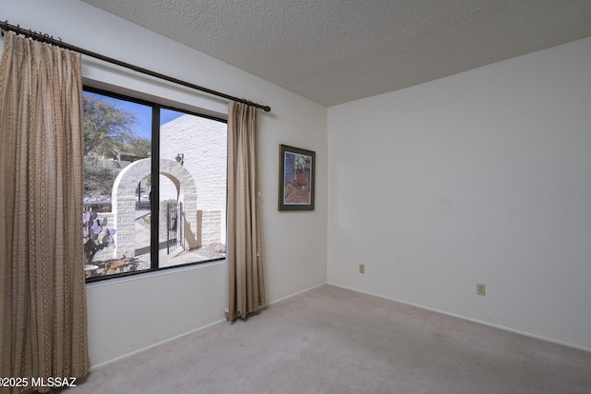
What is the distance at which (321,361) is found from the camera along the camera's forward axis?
198 cm

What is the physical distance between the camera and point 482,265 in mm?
2616

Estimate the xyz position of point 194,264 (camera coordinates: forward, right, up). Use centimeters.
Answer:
(253, -93, -62)

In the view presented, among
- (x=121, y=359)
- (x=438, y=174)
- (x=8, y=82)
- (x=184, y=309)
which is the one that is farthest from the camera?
(x=438, y=174)

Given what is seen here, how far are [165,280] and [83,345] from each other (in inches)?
24.9

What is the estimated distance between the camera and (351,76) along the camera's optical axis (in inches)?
113

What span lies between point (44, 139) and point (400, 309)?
332cm

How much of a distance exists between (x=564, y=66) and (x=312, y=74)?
7.04 ft

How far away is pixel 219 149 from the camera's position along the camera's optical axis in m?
2.77

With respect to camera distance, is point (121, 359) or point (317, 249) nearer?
point (121, 359)

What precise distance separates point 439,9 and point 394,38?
1.25 ft

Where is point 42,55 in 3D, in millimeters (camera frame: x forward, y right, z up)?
(1632, -1496, 837)

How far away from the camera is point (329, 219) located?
3.84 m

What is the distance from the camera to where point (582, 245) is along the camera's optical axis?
85.2 inches

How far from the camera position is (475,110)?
2670 millimetres

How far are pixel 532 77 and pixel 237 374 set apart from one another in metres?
3.37

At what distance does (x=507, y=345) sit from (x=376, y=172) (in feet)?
6.73

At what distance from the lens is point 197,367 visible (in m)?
1.91

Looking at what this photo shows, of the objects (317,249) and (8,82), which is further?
(317,249)

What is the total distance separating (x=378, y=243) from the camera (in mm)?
3336

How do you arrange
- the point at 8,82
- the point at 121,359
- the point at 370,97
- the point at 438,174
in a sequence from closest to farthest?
the point at 8,82, the point at 121,359, the point at 438,174, the point at 370,97

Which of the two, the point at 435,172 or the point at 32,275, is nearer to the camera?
the point at 32,275

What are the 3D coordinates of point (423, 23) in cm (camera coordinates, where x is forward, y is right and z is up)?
(198, 94, 127)
